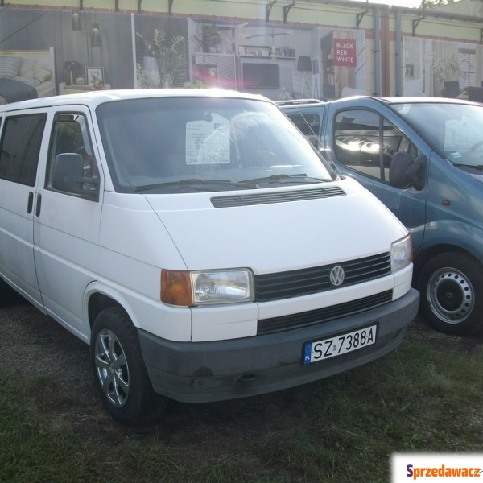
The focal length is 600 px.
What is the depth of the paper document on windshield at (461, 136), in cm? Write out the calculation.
Edge pixels: (459, 120), (459, 153)
Physical size: about 30.2 cm
Apparent size = 153 - 120 = 33 px
Distance = focal length * physical size / apparent size = 600 * 30.2 / 33 = 549.1 cm
